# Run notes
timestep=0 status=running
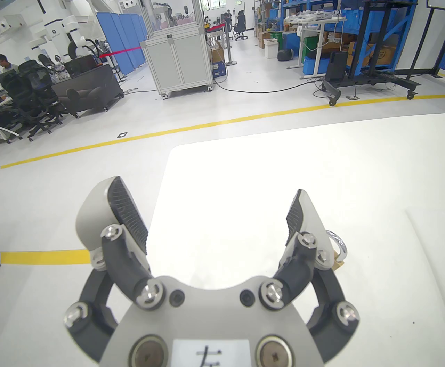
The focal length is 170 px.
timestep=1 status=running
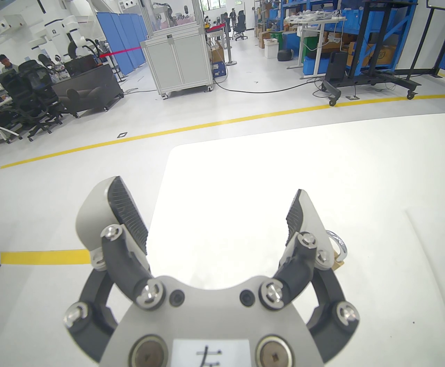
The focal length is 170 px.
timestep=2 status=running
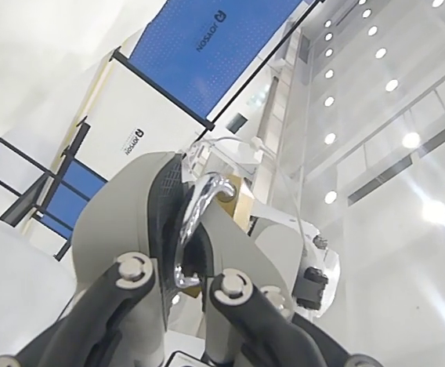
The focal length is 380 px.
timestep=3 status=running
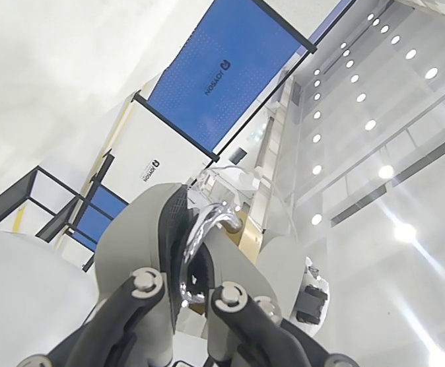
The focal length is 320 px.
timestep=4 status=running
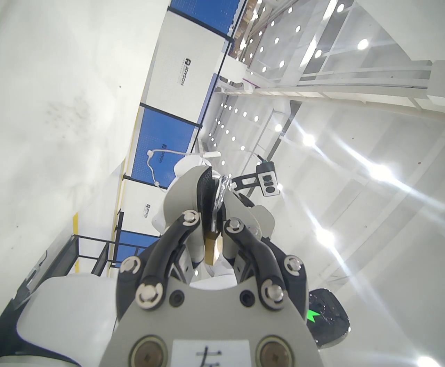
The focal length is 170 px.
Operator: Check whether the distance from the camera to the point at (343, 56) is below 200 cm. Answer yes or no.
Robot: no
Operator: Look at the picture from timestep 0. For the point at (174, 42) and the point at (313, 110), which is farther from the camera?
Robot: the point at (174, 42)
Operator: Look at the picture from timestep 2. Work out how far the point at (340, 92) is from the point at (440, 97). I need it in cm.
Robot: approximately 286 cm
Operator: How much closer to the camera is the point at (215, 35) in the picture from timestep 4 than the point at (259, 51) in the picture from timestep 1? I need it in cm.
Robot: 179 cm
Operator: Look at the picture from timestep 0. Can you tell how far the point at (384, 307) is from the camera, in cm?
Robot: approximately 18 cm
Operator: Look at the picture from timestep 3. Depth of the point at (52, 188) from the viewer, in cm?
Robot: approximately 275 cm
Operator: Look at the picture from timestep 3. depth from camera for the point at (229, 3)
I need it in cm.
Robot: approximately 281 cm
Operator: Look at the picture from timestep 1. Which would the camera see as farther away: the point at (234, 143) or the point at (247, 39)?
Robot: the point at (247, 39)
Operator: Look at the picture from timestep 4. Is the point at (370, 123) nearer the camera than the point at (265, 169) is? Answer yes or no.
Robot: no
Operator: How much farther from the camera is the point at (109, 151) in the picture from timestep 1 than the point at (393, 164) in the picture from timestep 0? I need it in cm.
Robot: 163 cm
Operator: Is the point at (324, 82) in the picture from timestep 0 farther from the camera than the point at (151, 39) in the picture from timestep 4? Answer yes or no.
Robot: yes
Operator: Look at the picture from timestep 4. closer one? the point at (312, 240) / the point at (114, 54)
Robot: the point at (114, 54)
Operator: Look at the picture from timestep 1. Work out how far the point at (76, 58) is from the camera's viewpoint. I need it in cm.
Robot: approximately 266 cm
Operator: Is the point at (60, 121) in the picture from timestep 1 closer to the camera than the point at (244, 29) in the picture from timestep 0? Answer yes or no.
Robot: yes
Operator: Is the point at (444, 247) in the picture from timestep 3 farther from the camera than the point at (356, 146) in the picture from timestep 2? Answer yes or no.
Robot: no
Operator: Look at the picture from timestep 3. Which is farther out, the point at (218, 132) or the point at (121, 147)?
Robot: the point at (121, 147)
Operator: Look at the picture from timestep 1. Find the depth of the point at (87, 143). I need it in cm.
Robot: approximately 222 cm
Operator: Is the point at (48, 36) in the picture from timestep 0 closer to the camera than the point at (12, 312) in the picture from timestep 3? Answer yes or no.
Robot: no
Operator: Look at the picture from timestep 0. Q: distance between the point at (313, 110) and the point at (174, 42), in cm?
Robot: approximately 217 cm
